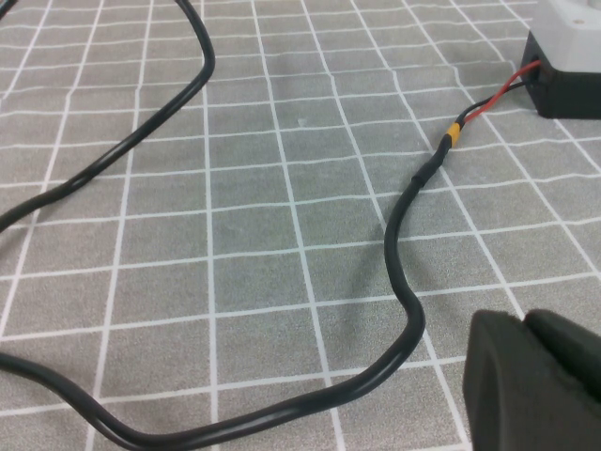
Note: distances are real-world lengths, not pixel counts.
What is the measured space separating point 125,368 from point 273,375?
66 millimetres

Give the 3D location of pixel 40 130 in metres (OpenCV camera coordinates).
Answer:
(-0.179, -0.069, 0.395)

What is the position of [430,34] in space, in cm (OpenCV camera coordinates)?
(10.5, -16.2, 47.3)

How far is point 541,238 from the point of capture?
295 mm

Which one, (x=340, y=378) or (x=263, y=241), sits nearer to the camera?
(x=340, y=378)

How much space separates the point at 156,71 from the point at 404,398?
0.33 metres

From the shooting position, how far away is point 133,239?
1.023 feet

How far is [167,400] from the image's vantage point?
0.788 ft

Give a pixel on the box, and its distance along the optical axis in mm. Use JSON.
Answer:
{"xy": [568, 56], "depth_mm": 350}

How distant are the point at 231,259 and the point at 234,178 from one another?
0.224ft

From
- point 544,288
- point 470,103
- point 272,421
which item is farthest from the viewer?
point 470,103

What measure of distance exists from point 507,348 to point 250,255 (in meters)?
0.21

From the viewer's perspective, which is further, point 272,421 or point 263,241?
point 263,241

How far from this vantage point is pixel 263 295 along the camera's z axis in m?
0.28

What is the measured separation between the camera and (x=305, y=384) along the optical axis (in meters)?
0.24

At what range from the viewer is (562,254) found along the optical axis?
285 mm

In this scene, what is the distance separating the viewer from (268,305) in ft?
0.89

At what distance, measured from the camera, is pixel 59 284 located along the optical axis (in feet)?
0.96
